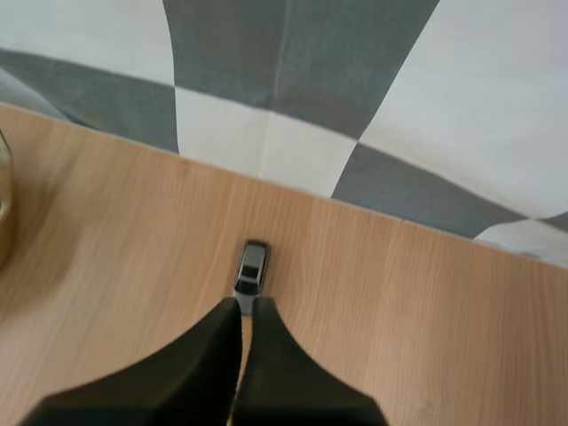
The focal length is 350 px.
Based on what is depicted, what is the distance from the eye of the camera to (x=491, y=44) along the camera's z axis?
0.576 feet

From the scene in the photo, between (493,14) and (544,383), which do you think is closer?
(493,14)

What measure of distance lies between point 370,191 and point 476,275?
0.462ft

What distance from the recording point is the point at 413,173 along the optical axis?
290 mm

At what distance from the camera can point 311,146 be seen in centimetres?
30.2

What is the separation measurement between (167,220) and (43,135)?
0.149 metres

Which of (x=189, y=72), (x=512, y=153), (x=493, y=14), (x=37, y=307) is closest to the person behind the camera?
(x=493, y=14)

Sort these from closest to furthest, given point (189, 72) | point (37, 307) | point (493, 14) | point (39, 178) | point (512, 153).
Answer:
point (493, 14)
point (512, 153)
point (189, 72)
point (37, 307)
point (39, 178)

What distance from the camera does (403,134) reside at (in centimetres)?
25.2

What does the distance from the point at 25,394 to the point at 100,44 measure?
10.99 inches

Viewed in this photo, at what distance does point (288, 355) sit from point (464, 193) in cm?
26.4

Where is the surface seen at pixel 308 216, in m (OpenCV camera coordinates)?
(0.022, 0.000, 0.341)

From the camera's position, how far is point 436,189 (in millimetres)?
297

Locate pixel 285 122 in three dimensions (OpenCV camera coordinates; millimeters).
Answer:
(0, -79, 286)

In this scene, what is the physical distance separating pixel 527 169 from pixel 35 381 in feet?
1.337

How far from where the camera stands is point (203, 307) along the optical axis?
1.003 feet

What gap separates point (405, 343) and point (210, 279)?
190 millimetres

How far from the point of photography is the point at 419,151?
263mm

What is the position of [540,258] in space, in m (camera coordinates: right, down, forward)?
(0.267, 0.044, 0.358)

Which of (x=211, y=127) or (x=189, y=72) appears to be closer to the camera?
(x=189, y=72)

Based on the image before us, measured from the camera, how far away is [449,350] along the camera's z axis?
0.323 metres

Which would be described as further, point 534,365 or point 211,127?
point 534,365

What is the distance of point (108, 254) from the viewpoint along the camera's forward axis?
1.010ft
